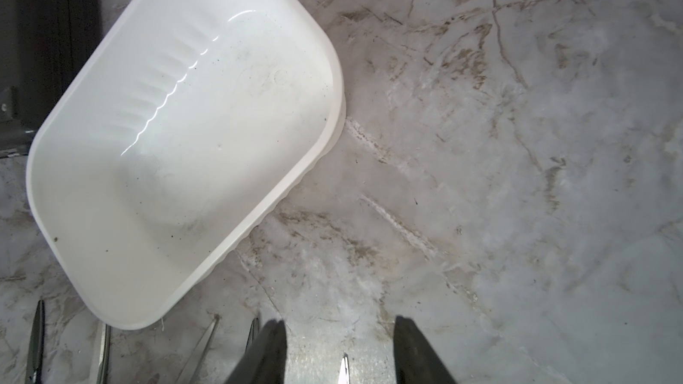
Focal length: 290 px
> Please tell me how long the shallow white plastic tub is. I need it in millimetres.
248
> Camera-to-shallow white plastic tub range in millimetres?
263
